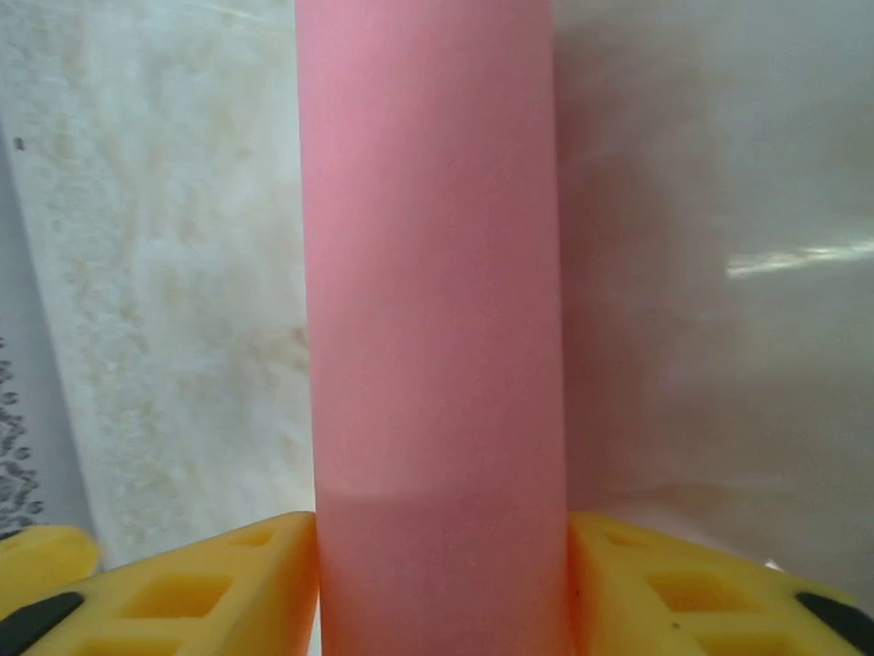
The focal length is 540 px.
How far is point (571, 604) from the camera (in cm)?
8.7
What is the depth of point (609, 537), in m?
0.079
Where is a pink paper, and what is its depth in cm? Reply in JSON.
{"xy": [426, 94], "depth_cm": 7.3}
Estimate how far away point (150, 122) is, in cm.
24.9
